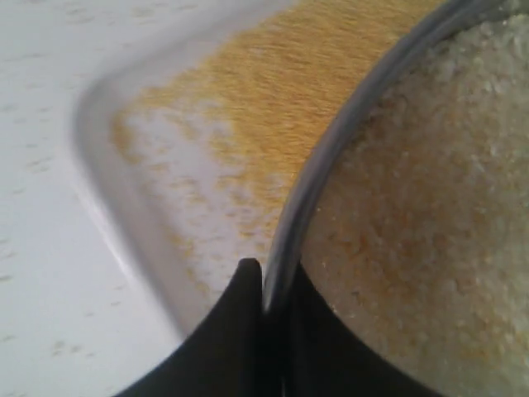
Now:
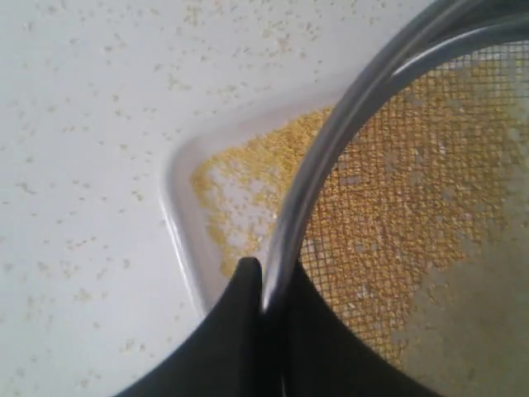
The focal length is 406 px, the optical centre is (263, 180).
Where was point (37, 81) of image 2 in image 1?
out of view
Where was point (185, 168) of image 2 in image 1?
[98, 122]
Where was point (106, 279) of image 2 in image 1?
[16, 283]
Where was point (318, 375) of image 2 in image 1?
on the gripper
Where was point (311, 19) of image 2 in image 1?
out of view
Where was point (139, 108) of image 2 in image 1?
[18, 51]
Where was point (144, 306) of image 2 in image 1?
[75, 307]
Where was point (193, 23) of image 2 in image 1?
out of view
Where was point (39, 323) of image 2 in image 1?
out of view
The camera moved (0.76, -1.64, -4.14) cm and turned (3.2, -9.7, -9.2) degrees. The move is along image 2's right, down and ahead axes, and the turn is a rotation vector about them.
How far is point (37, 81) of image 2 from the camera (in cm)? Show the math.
In image 1: out of view, so can't triangulate
Estimated depth ≈ 22.8 cm
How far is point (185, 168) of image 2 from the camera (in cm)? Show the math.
In image 1: (98, 122)
Lens distortion: small
Without the rotation = (98, 122) rotated by (-3.2, 9.7, 9.2) degrees = (183, 128)
Shift in y = 128 − 168 = -40 px
Pixels from centre = 128 − 180 = -52 px
Depth = (focal length × move down − pixels from centre × move ahead) ÷ shift = (406 × (-1.64) − (-52) × (-4.14)) ÷ (-40) = (-665.84 − 215.28) ÷ (-40) = -881.12 ÷ (-40) = 22.0 cm
